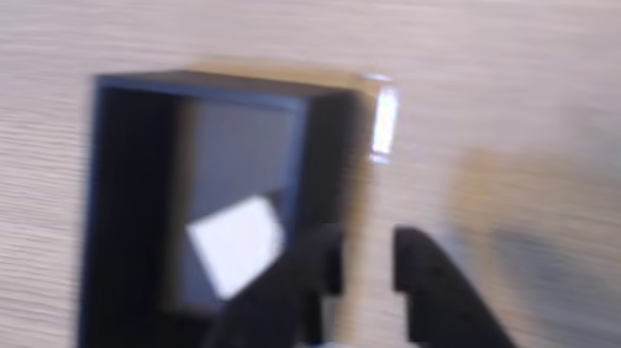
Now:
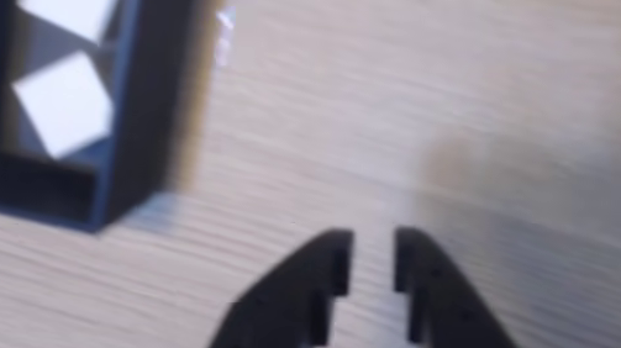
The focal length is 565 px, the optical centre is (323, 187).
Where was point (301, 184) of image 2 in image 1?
hidden
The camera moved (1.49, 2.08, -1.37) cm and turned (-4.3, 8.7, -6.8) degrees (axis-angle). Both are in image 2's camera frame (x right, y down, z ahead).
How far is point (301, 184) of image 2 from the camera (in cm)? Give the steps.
In image 1: hidden, so can't triangulate
Depth by eye: about 18.9 cm
